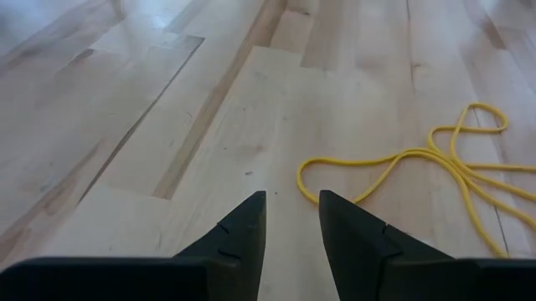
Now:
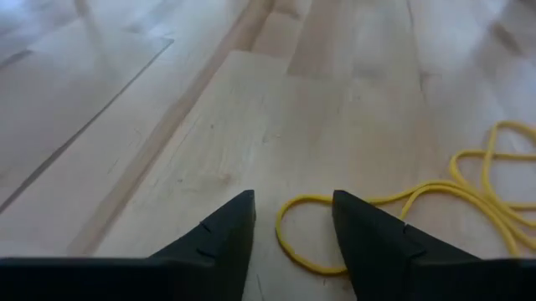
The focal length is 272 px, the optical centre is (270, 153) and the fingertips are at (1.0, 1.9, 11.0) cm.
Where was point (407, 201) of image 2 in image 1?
[391, 162]
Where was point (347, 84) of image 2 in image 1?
[350, 73]
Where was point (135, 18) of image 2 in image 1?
[169, 19]
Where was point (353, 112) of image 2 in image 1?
[354, 96]
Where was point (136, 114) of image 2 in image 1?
[185, 99]
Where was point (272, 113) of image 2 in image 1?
[290, 98]
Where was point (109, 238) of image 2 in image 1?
[179, 188]
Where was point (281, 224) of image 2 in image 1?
[301, 177]
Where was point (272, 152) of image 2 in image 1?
[291, 128]
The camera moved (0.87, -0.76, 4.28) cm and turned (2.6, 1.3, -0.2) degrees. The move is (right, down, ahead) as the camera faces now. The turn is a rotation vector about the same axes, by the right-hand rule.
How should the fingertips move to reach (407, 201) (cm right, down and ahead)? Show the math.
Match in image 1: (391, 162)
Lens distortion: small
Corrected for the turn = (391, 162) rotated by (-2.6, -1.3, 0.2) degrees = (384, 175)
Shift in y = 175 - 201 = -26 px
Pixels from centre = 175 - 153 = 22 px
Depth = (focal length × move down - pixels from centre × move ahead) / shift = (272 × (-0.76) - 22 × 4.28) / (-26) = (-206.72 - 94.16) / (-26) = -300.88 / (-26) = 11.6 cm
Right of the camera = (x - centre x) × depth / focal length = (407 - 270) × 11.6 / 272 = 5.8 cm
Down from the camera = (y - centre y) × depth / focal length = (201 - 153) × 11.6 / 272 = 2.0 cm
Offset = (right, down, depth) - fingertips = (5.8, 2.0, 11.6) - (1.0, 1.9, 11.0) = (4.8, 0.1, 0.6) cm
Between the fingers? maybe
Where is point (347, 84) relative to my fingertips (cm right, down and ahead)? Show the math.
Match in image 1: (350, 73)
Lens distortion: small
Corrected for the turn = (350, 73) rotated by (-2.6, -1.3, 0.2) degrees = (343, 87)
Shift in x = 343 - 347 = -4 px, too small to triangulate
Depth by eye ≈ 17.3 cm
Right of the camera ≈ 5.0 cm
Down from the camera ≈ -4.5 cm
Offset = (right, down, depth) - fingertips = (5.0, -4.5, 17.3) - (1.0, 1.9, 11.0) = (4.0, -6.4, 6.3) cm
Between the fingers? no
